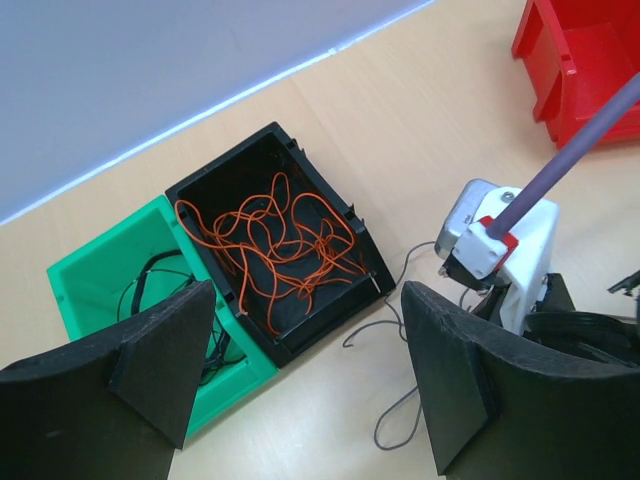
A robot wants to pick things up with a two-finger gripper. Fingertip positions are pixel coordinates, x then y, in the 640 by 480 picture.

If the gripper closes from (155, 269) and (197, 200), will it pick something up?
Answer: No

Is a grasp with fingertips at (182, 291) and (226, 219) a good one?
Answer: Yes

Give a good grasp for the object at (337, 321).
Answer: [[80, 352], [118, 323]]

